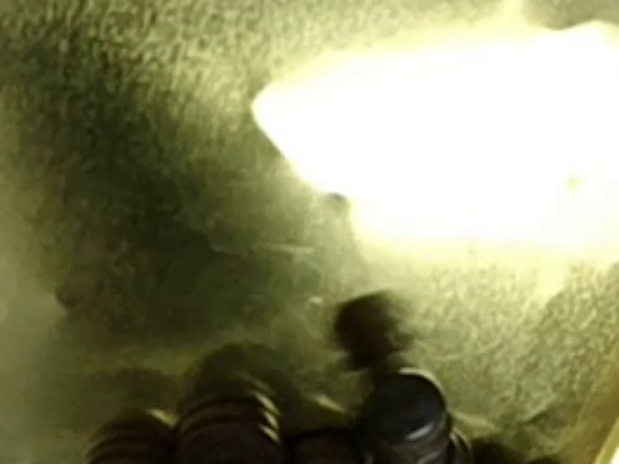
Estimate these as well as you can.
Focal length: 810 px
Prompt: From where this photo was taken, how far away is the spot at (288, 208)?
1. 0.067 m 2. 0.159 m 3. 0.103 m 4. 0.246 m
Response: 3

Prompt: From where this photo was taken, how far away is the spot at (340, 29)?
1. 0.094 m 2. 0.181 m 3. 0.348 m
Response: 1

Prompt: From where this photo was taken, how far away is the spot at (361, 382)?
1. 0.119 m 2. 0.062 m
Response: 1

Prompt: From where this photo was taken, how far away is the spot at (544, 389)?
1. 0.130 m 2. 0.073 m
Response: 1

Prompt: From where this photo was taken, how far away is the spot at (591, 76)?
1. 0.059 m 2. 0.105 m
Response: 2

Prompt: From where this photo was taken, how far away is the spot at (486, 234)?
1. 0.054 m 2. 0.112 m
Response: 2

